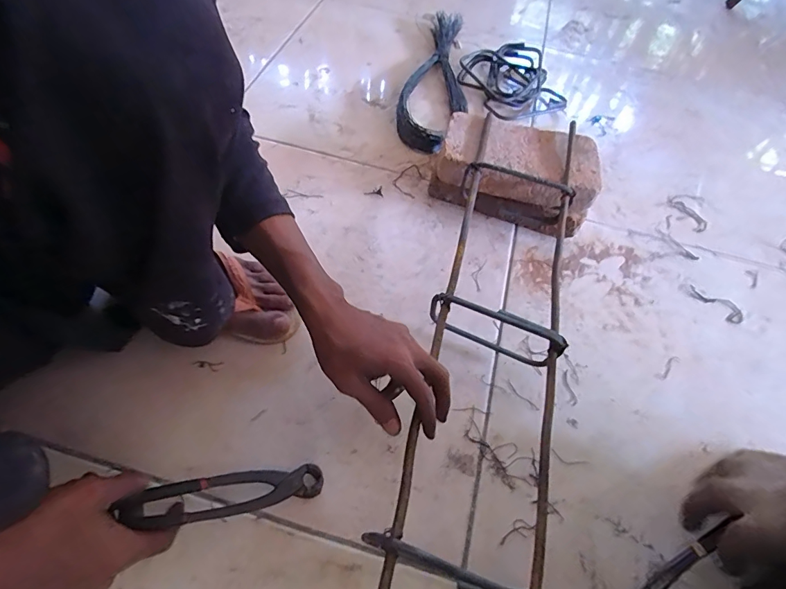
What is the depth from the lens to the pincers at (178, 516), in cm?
38.2
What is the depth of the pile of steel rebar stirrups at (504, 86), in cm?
80.4
